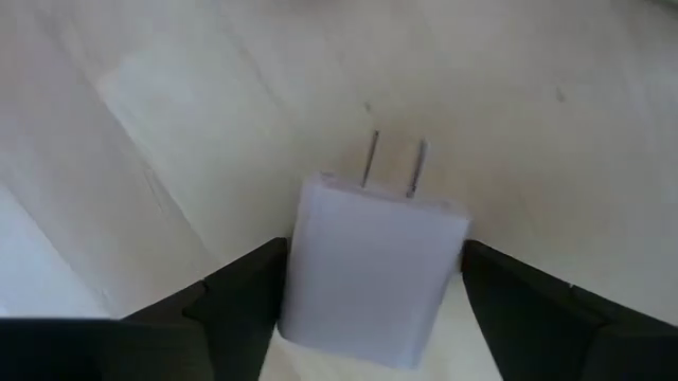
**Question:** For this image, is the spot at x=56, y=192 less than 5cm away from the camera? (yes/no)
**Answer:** No

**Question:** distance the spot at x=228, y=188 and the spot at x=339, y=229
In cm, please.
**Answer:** My estimate is 4.0cm.

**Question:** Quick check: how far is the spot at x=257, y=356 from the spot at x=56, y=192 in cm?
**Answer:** Looks like 8.8cm.

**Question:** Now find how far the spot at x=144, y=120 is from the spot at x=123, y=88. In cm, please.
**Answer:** Estimated: 1.1cm.

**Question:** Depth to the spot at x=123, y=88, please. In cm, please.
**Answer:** It's 10.2cm away.

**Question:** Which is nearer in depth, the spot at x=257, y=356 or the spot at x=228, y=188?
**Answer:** The spot at x=257, y=356 is closer.

